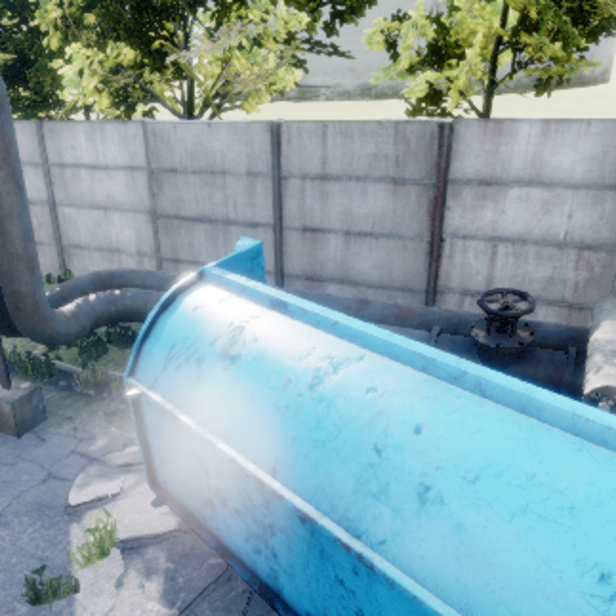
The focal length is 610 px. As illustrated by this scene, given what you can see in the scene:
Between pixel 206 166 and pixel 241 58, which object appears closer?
pixel 206 166

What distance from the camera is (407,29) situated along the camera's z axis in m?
14.5

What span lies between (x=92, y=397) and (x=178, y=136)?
546 cm

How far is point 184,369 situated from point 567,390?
15.9ft

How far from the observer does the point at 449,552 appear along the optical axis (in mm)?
3396

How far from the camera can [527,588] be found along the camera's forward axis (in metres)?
3.12

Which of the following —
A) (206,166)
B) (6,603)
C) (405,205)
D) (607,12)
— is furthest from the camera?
(607,12)

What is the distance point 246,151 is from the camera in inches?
451

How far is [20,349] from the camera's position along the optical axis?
10847 millimetres

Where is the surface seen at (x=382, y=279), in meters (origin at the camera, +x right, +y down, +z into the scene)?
(1.26, -0.47, 11.44)

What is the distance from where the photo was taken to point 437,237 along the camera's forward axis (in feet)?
35.2

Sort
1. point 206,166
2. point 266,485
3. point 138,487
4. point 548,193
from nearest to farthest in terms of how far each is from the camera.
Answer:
point 266,485, point 138,487, point 548,193, point 206,166

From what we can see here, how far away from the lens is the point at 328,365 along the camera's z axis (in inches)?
181

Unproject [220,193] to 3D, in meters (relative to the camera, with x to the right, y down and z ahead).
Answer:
(-1.78, -2.20, 11.99)

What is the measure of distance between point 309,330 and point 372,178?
248 inches

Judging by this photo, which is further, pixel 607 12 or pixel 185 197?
pixel 607 12

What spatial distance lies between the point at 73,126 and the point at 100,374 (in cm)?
622

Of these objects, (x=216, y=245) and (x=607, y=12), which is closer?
(x=216, y=245)

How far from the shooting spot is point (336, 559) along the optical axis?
4008 millimetres

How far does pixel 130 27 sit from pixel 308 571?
1252cm

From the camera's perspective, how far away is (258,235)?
39.5ft

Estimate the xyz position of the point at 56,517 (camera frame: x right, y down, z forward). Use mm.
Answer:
(-2892, 2406, 6485)

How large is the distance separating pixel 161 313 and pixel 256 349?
4.45 ft
